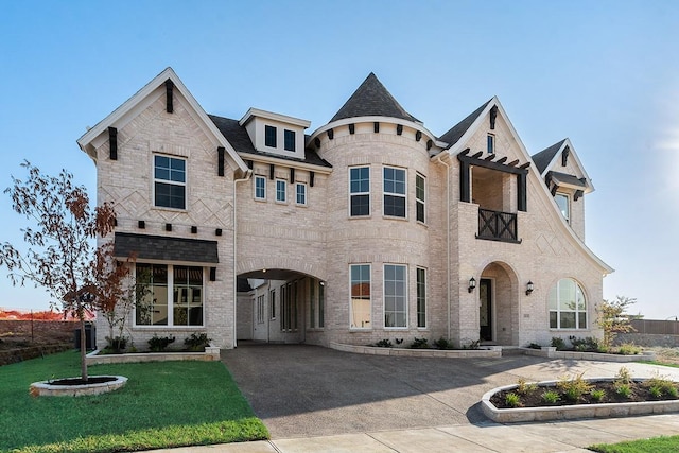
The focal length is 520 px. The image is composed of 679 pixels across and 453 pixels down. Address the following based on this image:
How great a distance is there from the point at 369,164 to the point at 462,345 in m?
7.69

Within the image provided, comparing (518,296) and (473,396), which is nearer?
(473,396)

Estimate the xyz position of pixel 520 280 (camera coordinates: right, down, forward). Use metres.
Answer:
(7.49, 2.24, 21.58)

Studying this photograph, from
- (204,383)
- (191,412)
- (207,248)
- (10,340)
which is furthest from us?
(10,340)

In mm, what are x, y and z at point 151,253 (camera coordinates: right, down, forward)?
(-5777, 814, 15984)

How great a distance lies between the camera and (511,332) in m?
21.6

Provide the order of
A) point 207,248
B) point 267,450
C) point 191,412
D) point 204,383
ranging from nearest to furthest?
point 267,450
point 191,412
point 204,383
point 207,248

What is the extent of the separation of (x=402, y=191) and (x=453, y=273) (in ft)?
12.5

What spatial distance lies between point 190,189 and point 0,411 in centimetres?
979

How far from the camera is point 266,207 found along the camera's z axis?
19078 millimetres

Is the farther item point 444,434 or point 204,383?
point 204,383

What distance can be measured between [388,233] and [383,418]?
10.4m

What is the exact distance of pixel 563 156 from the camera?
2653 centimetres

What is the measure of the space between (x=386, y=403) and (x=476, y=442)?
2.67 meters

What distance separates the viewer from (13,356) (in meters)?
18.0

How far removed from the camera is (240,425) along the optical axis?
829 cm

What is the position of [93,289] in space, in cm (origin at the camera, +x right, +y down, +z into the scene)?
(-509, 130, 1080)

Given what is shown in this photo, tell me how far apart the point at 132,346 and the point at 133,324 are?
717mm

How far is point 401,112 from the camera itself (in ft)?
68.2

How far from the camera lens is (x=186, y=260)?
16406mm

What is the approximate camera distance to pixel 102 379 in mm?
10945

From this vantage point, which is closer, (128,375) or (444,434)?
(444,434)

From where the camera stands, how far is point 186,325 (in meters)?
16.9
